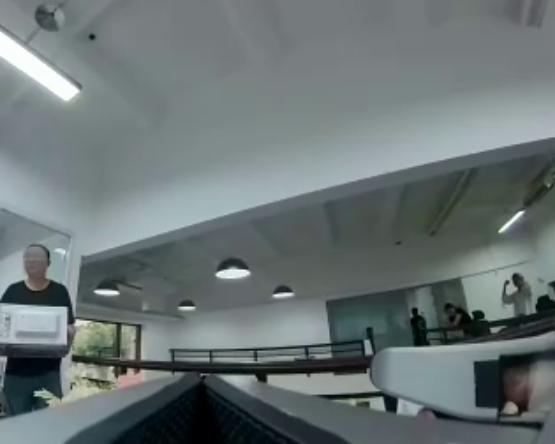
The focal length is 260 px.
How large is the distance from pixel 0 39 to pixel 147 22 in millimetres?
1359

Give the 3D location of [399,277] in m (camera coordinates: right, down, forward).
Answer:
(3.215, 1.381, 6.942)

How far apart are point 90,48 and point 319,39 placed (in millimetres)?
2312

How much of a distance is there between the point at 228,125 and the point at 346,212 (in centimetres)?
395.7

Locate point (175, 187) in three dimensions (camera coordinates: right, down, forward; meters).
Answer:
(-0.999, -0.361, 2.508)

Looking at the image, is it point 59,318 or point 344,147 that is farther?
point 344,147

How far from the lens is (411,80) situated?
86.19 inches

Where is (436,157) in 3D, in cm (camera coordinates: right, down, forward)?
(115.0, -46.4, 188.7)

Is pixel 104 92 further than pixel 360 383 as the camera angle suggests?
No

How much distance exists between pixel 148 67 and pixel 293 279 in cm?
625.4

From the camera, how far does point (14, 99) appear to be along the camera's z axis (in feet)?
5.840

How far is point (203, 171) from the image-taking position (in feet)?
8.081

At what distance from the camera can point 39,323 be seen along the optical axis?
103.5 cm

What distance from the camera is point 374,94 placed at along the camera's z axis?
7.337 feet

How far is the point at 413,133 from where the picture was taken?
6.589 feet

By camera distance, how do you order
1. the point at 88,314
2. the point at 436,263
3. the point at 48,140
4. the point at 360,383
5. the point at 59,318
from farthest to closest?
the point at 436,263, the point at 360,383, the point at 88,314, the point at 48,140, the point at 59,318

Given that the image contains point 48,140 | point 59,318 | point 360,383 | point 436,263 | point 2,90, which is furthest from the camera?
point 436,263

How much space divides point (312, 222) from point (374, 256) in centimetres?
230.1

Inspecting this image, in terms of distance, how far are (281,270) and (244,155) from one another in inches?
220.11

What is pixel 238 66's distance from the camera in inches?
106.38

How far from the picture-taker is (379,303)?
697.9 centimetres

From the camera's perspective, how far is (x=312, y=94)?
7.945ft
